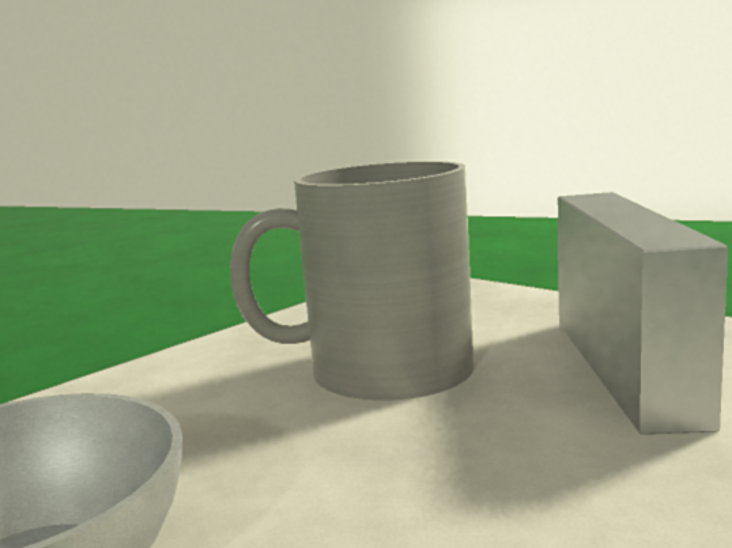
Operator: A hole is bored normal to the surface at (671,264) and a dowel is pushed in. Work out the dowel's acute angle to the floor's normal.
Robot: Around 90 degrees
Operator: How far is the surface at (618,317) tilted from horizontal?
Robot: Around 90 degrees
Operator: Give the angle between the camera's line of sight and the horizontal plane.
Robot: Around 14 degrees
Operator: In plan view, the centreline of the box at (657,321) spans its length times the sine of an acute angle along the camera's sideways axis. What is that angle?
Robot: Around 2 degrees
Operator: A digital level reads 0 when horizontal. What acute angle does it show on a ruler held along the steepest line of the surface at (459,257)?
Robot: Around 90 degrees
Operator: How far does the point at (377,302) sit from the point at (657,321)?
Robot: Around 4.6 inches
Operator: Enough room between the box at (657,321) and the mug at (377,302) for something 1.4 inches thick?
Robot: Yes
